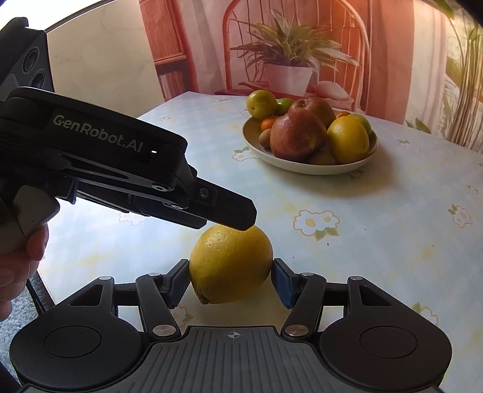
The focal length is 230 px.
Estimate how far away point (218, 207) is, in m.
0.112
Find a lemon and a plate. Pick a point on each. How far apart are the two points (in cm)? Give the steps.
Lemon: pixel (230, 262), depth ~ 12.0 cm
Plate: pixel (252, 126), depth ~ 32.4 cm
Difference across the image ~ 16.0 cm
Depth difference = 32.4 - 12.0 = 20.4 cm
Total distance = sqrt(difference across the image**2 + depth difference**2) = sqrt(16.0**2 + 20.4**2) = 25.9 cm
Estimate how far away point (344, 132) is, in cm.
22.6
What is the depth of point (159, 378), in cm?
3.9
